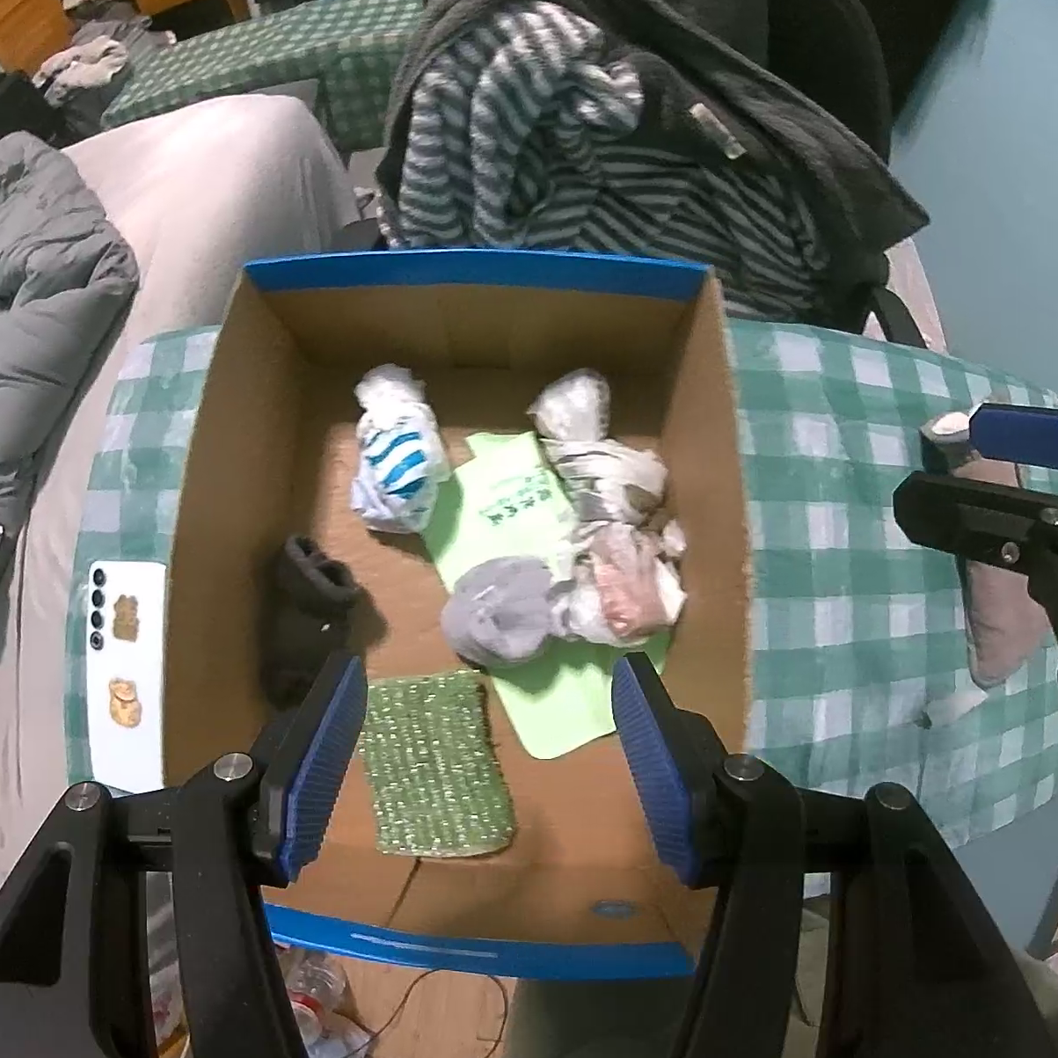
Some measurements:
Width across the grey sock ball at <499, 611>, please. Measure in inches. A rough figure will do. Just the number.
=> 2
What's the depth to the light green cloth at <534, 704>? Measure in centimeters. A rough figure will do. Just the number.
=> 28
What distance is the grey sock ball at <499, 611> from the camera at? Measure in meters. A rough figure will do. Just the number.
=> 0.25
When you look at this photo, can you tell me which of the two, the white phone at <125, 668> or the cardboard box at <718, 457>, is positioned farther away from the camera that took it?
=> white phone
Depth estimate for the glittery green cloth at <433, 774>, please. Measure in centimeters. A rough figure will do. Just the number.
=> 26
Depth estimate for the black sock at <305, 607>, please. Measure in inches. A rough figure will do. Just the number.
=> 10
